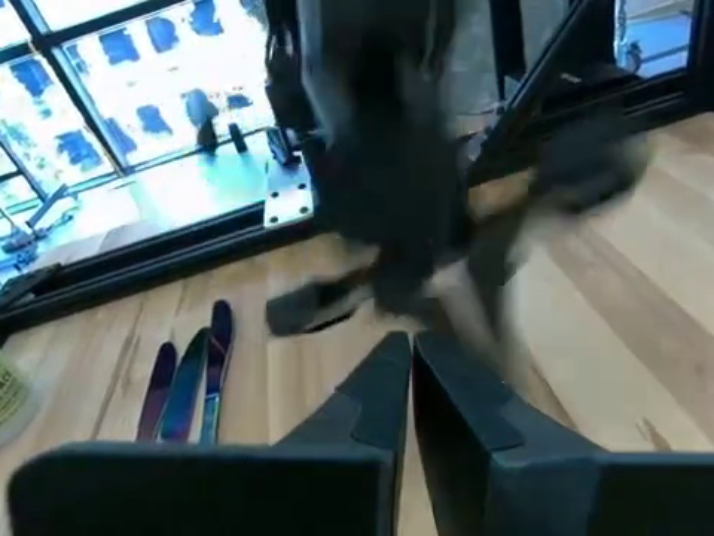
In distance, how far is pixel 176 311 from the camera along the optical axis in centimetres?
43.7

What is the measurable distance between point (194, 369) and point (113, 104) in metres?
2.815

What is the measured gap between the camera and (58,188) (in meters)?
2.901

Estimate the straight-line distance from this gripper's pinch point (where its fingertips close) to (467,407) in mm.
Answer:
41

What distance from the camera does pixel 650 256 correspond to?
32.9 centimetres

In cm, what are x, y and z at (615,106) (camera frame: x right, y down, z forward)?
(26.1, -16.3, 48.0)

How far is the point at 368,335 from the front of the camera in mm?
343

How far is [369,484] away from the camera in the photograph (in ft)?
0.113

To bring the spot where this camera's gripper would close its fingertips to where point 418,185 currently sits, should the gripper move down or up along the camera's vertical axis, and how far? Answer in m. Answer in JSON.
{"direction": "up", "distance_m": 0.050}

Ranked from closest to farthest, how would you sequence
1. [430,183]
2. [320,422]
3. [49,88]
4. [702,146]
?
[320,422], [430,183], [702,146], [49,88]

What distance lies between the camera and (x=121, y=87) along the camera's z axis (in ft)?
8.669

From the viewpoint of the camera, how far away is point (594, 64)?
54.2cm

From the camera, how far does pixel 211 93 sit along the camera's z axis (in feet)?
8.920

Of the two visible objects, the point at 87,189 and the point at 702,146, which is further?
the point at 87,189

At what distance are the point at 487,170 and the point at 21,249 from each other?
291.5 centimetres

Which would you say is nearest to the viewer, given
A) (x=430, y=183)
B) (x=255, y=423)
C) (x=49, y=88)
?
(x=430, y=183)

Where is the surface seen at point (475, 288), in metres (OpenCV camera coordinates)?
(0.052, 0.009, 0.209)

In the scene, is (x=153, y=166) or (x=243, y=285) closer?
(x=243, y=285)

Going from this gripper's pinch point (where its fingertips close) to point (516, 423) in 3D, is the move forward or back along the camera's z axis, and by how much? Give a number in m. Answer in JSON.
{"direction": "back", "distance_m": 0.046}

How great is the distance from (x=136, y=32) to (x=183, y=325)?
8.649 feet

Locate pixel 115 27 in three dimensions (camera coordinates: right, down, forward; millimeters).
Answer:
(-1236, -1230, 2476)

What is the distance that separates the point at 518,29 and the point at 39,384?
1.303 metres

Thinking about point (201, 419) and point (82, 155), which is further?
point (82, 155)

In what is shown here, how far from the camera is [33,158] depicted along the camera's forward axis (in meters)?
2.790

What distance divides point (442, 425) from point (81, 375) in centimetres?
40.9

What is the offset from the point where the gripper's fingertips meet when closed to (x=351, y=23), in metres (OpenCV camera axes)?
(-0.014, -0.106, 0.061)

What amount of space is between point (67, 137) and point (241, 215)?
110.32 inches
